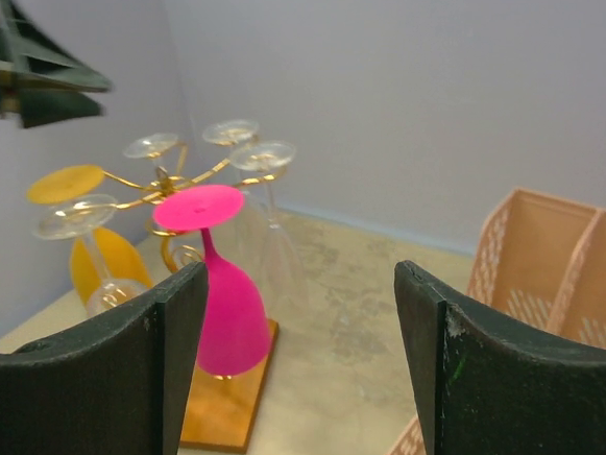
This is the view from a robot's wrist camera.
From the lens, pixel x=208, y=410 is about 54.4 centimeters away.
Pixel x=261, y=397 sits 57.3 centimeters from the camera.
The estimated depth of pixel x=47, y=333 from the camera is 73.0 centimeters.
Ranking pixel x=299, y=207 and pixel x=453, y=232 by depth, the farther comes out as pixel x=299, y=207.
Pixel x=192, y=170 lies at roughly 109.1 centimeters from the camera.
